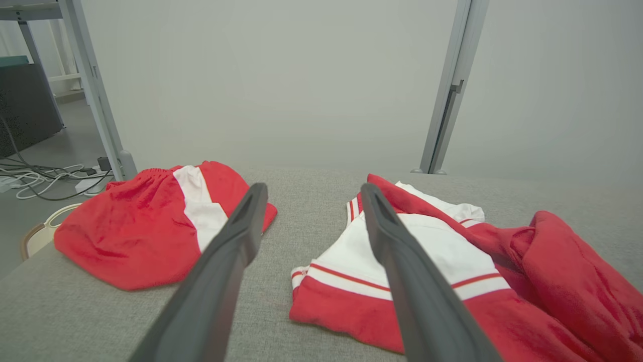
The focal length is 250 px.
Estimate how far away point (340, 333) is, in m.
0.186
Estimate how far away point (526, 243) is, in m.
0.208
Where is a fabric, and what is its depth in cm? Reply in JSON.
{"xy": [72, 321], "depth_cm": 18.5}
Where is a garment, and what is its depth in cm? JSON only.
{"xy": [134, 235], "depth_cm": 25.8}
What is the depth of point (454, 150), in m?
0.703
